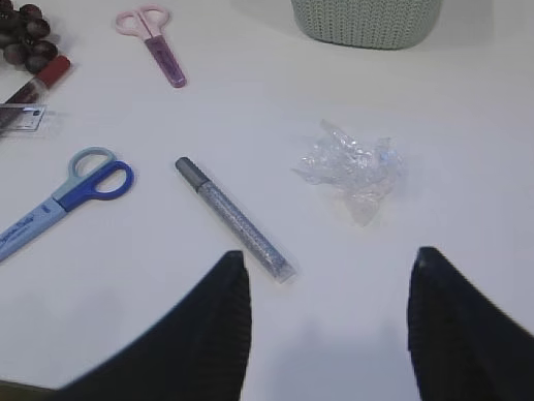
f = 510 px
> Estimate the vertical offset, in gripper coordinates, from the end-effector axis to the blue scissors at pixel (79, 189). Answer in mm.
down 107 mm
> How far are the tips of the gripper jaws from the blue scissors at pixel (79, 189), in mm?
around 323 mm
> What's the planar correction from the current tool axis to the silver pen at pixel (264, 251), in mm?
left 40 mm, then down 132 mm
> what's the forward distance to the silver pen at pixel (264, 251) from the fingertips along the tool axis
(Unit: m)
around 0.196 m
